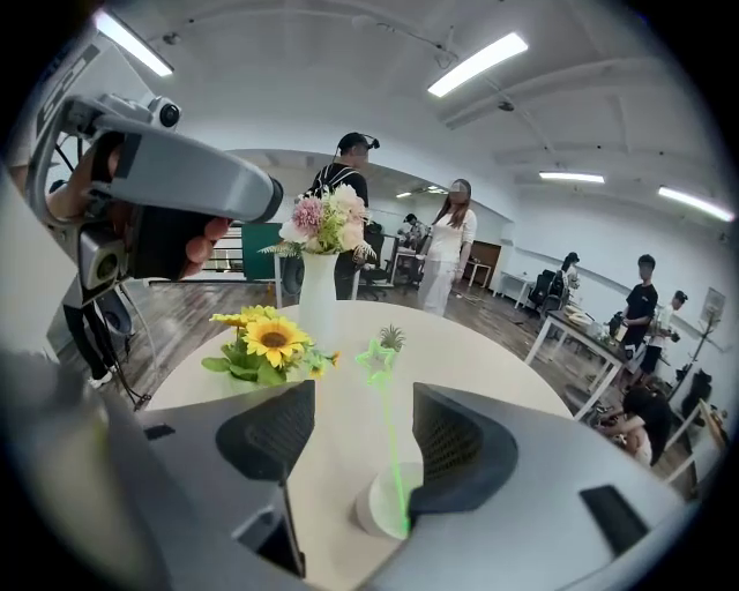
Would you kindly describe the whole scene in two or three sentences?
Two dark-tipped gripper jaws reach over a pale round table that holds a white vase of pink and white flowers, some yellow sunflowers, a small spiky plant and a green stick with a star on top. Another gripper-like device, held by a hand, is at the upper left. Behind the table, several people are standing or working in a white-walled room with a wood-look floor and bright ceiling lights.

What's the distance between the thin translucent green star stick located at (390, 439) and the spot at pixel (504, 358), in centimeters?
roughly 48.3 cm

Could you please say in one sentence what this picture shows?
A fisheye view past a pair of gripper jaws shows a pale round table with flowers, a green star-topped stick and a white cup-like container, with several people in the room behind.

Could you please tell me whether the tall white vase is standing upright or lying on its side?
Standing upright.

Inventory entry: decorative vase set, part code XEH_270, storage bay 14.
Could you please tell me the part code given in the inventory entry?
The part code is XEH_270.

What depth would a depth sensor at the camera report for the spot at pixel (423, 424), in centimeters?
roughly 9.1 cm

Compare the depth of the thin translucent green star stick located at (390, 439) and the spot at pixel (330, 255). Which is farther?
the spot at pixel (330, 255)

